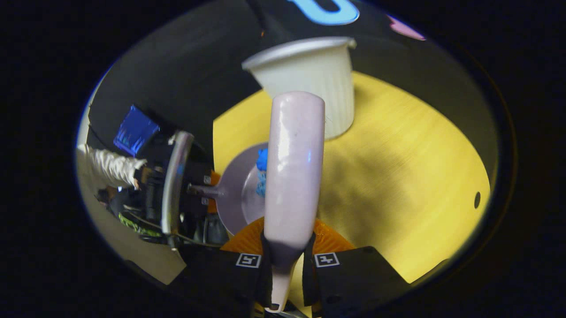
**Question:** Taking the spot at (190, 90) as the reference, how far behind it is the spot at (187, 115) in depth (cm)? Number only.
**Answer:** 16.2

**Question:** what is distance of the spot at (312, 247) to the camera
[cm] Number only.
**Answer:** 7.9

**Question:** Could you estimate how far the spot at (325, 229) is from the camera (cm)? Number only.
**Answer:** 10.2

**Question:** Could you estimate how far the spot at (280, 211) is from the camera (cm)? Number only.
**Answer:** 8.5

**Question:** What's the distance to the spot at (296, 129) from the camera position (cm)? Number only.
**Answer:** 8.3

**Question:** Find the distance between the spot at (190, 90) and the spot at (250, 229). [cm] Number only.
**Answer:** 122.4

